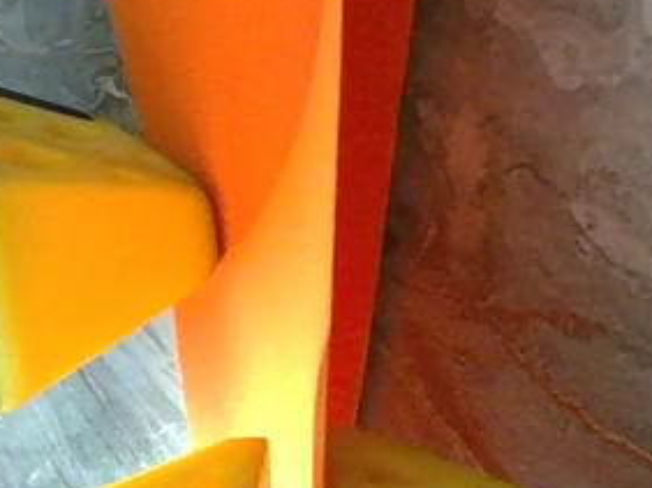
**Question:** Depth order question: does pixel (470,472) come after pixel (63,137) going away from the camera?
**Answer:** no

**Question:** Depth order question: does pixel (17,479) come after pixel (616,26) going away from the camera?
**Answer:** yes

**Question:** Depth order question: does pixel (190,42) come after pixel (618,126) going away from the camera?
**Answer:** yes

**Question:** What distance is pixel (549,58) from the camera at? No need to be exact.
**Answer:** 9 centimetres

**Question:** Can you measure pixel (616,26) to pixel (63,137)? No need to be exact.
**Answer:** 10 centimetres

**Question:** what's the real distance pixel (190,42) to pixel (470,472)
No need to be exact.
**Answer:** 8 centimetres

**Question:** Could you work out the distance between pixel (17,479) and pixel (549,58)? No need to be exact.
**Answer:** 27 centimetres

